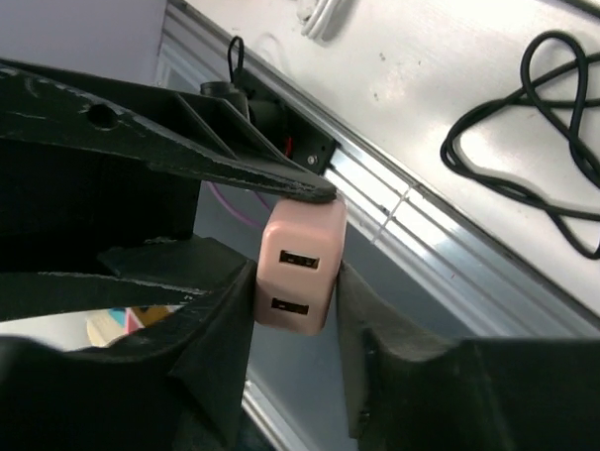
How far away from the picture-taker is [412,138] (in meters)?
0.42

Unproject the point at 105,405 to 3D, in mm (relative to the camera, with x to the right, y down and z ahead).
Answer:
(-24, 22, 47)

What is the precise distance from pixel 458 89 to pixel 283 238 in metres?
0.33

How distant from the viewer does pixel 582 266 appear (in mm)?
343

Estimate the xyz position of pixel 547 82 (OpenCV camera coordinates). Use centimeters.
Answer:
(21.2, -12.2, 32.4)

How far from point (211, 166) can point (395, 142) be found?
33.8 cm

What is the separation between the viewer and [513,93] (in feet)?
1.10

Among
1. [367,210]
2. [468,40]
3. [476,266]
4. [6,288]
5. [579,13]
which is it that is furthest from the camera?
[367,210]

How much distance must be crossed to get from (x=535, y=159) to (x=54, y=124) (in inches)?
14.50

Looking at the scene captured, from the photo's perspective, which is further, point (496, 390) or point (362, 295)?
point (362, 295)

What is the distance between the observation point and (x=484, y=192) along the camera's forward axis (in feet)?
1.26

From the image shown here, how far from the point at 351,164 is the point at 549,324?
27.0 cm

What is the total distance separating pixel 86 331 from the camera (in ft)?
4.58

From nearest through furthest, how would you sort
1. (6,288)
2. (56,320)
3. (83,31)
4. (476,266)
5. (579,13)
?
(6,288) → (579,13) → (476,266) → (83,31) → (56,320)

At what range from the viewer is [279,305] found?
0.429 ft

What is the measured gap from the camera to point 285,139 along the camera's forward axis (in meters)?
0.52

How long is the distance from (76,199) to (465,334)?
0.41 m

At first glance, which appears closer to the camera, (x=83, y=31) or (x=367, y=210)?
(x=367, y=210)

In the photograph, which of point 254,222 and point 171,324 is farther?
point 254,222

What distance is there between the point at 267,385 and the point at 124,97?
2.178 ft

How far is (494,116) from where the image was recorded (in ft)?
1.18

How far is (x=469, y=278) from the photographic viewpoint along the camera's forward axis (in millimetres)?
414

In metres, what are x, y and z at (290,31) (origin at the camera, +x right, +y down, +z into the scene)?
(-0.012, -0.245, 0.488)
